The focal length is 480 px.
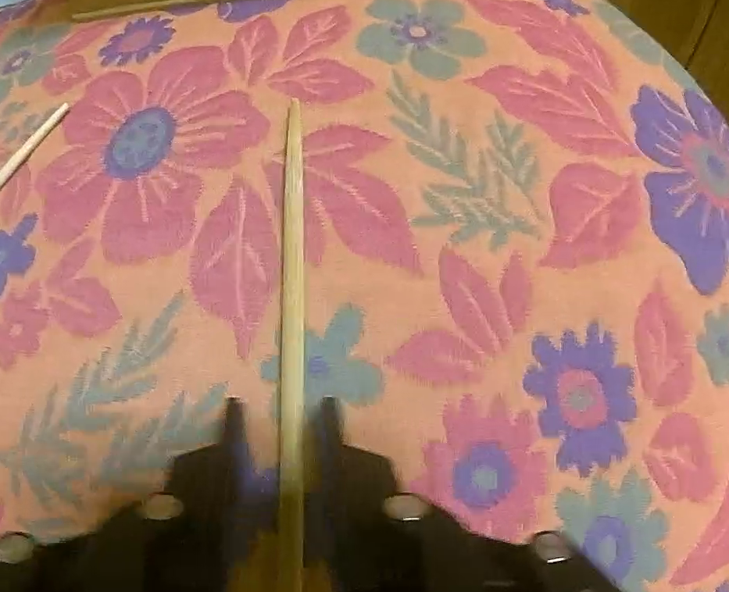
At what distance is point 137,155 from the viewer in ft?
0.552

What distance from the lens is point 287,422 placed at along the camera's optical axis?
130mm

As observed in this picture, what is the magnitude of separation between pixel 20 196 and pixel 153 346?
0.329 feet

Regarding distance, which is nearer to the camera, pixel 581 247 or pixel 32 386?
pixel 32 386

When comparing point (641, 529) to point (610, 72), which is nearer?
point (641, 529)

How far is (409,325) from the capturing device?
14.3 cm

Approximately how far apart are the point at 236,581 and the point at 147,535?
5.8cm

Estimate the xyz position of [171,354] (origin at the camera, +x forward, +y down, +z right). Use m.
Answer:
(0.137, 0.018, -0.058)

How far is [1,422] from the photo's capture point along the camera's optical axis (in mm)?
124

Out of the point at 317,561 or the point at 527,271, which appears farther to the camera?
the point at 527,271

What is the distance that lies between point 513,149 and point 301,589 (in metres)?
0.164

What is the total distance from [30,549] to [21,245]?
0.137 meters

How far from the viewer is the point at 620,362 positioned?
0.140 m

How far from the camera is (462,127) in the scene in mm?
175

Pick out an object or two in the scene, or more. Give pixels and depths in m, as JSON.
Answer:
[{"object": "tan chopstick", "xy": [291, 278], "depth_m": 0.148}]

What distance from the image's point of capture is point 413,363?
139 mm

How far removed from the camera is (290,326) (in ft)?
0.463

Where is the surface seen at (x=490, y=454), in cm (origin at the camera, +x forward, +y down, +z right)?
(12.8, 4.4, 3.7)
